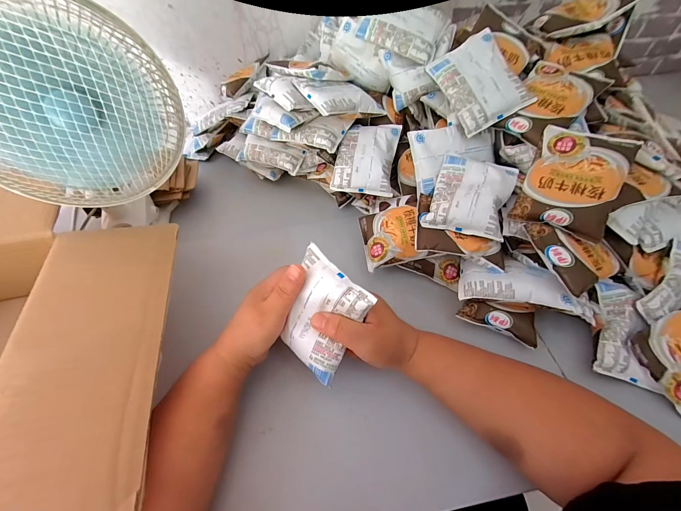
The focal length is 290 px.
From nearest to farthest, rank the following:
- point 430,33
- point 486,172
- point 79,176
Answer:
1. point 79,176
2. point 486,172
3. point 430,33

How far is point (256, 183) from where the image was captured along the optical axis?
567 millimetres

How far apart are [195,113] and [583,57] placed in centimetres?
76.6

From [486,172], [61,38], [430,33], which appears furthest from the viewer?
[430,33]

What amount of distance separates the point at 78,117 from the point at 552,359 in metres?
0.590

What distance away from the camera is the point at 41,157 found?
0.947 ft

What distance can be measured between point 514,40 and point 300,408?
57.2cm

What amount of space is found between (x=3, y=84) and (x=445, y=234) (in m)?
0.466

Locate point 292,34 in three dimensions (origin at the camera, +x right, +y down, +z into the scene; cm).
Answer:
(-10.4, -47.8, 62.8)

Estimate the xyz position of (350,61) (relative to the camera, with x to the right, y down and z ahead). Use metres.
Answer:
(0.017, -0.327, 0.489)

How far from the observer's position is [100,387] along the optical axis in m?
0.249

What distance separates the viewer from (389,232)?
419 mm

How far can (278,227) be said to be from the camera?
49.6cm

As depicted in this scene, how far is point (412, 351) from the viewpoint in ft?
0.999

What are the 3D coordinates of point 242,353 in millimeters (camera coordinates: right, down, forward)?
(-98, 99, 293)

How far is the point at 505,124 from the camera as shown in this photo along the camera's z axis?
40.6 cm

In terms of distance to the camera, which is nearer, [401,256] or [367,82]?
[401,256]

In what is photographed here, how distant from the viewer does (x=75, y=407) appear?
9.36 inches

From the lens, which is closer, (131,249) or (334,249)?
(131,249)

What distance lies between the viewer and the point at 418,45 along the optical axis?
1.422ft

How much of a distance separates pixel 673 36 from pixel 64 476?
147.3cm

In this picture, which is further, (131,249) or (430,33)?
(430,33)

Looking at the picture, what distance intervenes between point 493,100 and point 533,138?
7.5cm
